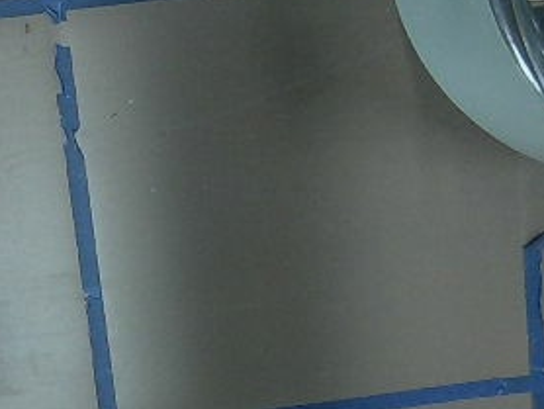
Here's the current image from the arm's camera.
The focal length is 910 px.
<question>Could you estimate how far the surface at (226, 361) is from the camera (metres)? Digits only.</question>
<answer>0.499</answer>
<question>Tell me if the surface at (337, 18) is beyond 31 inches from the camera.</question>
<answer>no</answer>
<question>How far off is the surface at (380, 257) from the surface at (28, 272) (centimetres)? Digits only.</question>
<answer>19.0</answer>
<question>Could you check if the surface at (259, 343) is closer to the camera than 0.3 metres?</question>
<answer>no</answer>
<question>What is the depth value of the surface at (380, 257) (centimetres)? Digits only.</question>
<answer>50.0</answer>
